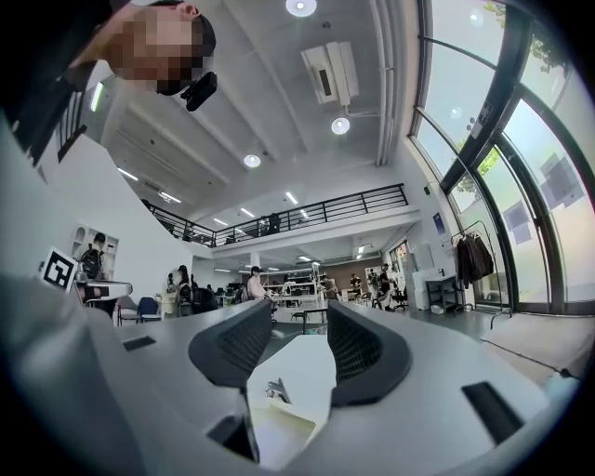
Along the viewing direction, how far away is point (337, 131)? Approx. 3.41 m
Looking at this photo, what's the depth of the tabletop at (307, 357)? Approx. 0.64 m
Is point (247, 191) or point (340, 164) the nearer one? Point (340, 164)
Estimate how far from the lens point (306, 230) is. Approx. 4.33 m
What's the range from the camera to point (355, 108)? Approx. 3.35 m
distance from camera to point (265, 119)? Approx. 3.99 m
need distance the tabletop at (307, 357) to point (355, 108) Approx. 5.61 m
